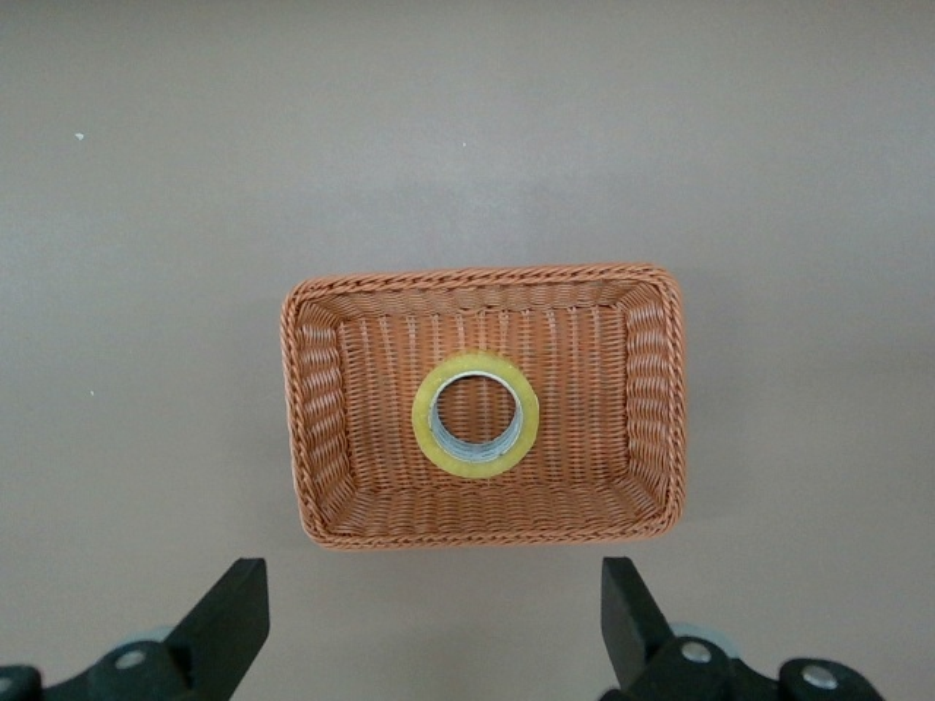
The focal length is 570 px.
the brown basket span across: 23.9 cm
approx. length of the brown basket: 33.9 cm
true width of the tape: 11.3 cm
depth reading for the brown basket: 54.2 cm
